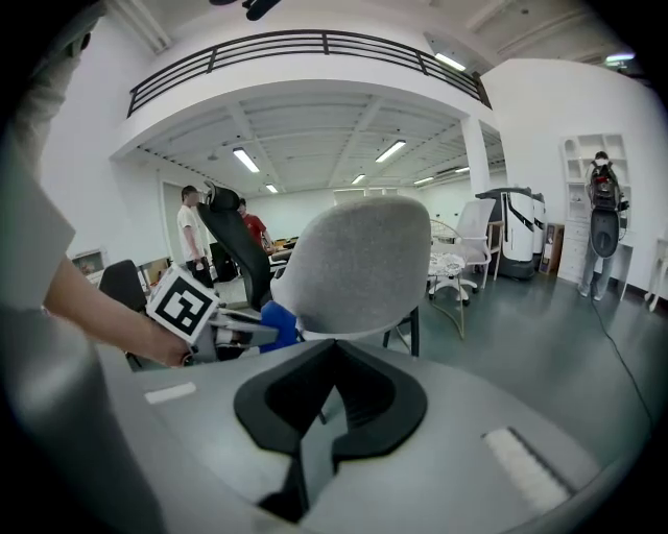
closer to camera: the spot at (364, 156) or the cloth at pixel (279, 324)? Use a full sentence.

Between the cloth at pixel (279, 324) and the spot at (364, 156), the nearer to the camera turns out to be the cloth at pixel (279, 324).

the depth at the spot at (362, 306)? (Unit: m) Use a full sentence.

The photo places the spot at (362, 306) at a depth of 0.29 meters.

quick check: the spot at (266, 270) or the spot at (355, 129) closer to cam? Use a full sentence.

Looking at the spot at (266, 270) and the spot at (355, 129), the camera sits closer to the spot at (266, 270).

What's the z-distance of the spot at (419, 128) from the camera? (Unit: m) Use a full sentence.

Measured from the camera, the spot at (419, 128) is 2.42 meters away.

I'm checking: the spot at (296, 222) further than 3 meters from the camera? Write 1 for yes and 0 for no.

1

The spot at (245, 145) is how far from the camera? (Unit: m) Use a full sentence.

The spot at (245, 145) sits 2.45 meters from the camera.

